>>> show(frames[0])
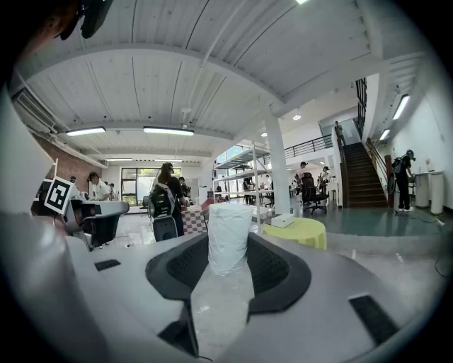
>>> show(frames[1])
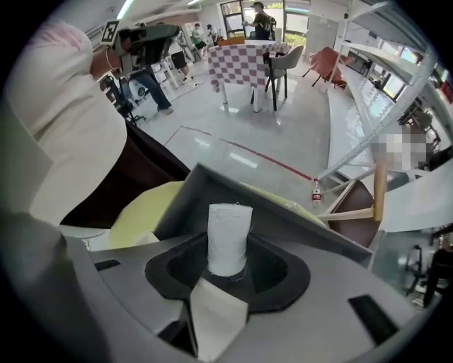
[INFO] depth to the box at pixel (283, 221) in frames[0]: 0.94 metres
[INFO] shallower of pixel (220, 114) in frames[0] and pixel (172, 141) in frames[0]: Pixel (220, 114) in frames[0]
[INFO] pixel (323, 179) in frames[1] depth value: 0.75 metres
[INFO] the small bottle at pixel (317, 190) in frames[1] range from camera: 0.74 metres
